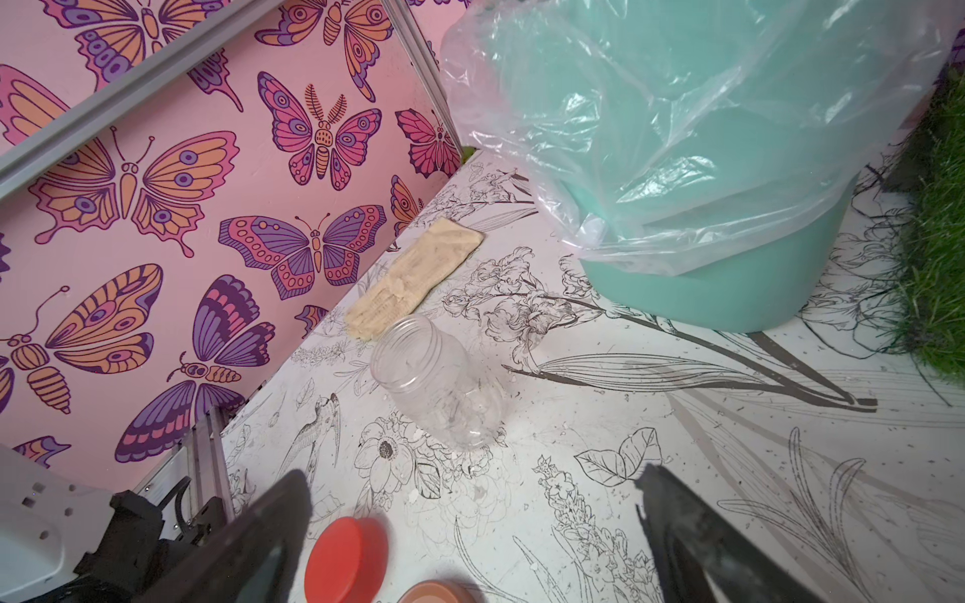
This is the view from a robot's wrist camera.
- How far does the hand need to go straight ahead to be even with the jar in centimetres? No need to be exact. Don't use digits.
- Fifteen centimetres.
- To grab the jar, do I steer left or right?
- Left.
